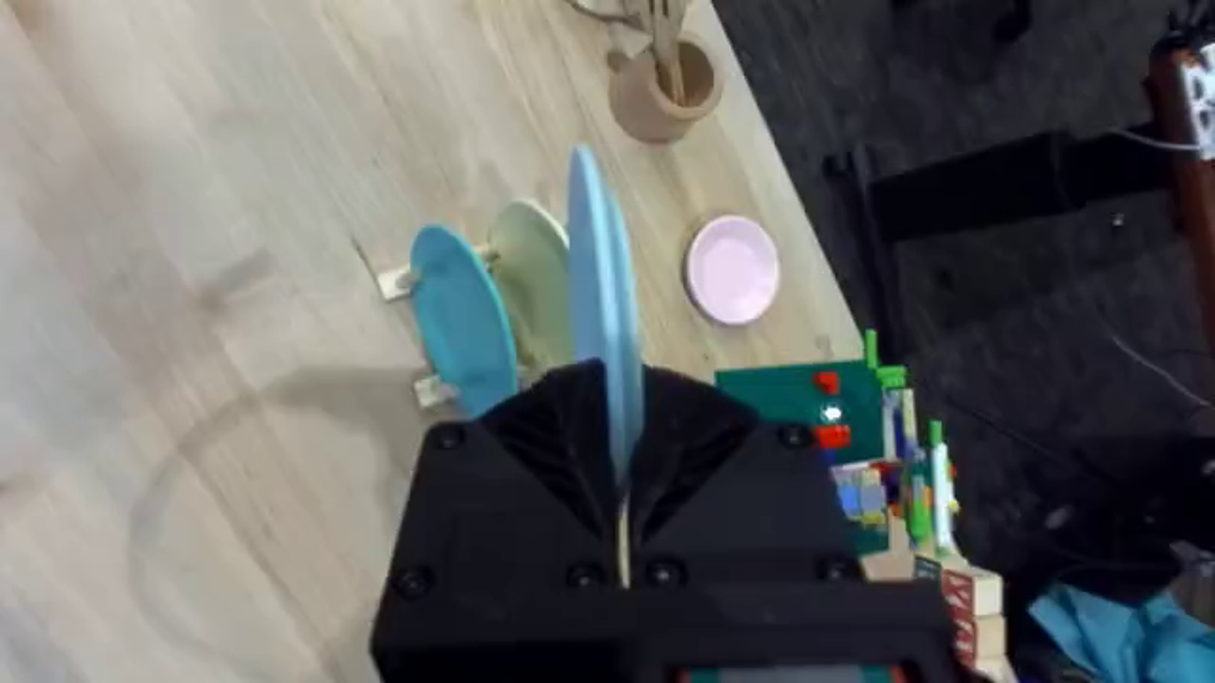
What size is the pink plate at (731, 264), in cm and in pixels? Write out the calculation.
Real size ≈ 7.9 cm
Edge pixels: (732, 217), (732, 323)
Apparent size = 323 - 217 = 106 px
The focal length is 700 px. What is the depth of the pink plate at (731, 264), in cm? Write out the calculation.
Distance = focal length · real size / apparent size = 700 · 7.9 / 106 = 52.2 cm
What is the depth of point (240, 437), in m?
0.393
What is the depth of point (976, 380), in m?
1.850
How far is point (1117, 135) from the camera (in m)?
1.117
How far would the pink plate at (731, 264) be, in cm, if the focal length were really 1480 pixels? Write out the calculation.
Distance = focal length · real size / apparent size = 1480 · 7.9 / 106 = 110.3 cm
